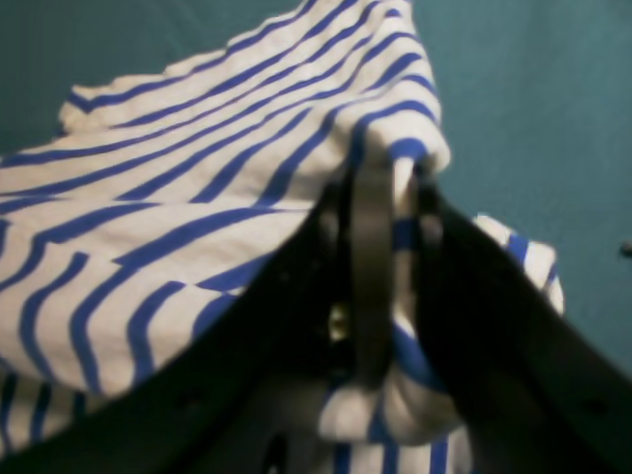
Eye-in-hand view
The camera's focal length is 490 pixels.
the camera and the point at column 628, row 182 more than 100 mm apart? yes
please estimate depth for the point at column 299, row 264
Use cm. 8.6
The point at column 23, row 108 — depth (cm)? 25.8
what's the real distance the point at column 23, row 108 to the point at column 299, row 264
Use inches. 9.1
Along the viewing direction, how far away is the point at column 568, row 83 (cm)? 16.6
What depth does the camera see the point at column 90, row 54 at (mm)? 248
